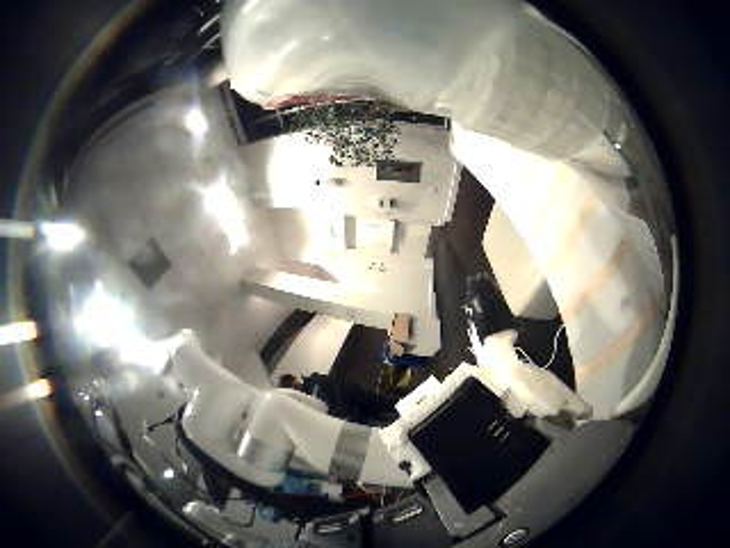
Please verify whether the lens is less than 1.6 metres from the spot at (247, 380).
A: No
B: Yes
A: No
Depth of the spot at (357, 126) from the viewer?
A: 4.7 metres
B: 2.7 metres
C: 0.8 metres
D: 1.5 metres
D: 1.5 metres
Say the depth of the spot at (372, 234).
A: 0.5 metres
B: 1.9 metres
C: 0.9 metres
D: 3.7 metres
D: 3.7 metres
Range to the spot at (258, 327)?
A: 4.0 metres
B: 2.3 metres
A: 4.0 metres
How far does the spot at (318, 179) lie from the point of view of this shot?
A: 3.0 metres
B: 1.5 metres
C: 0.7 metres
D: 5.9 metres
A: 3.0 metres
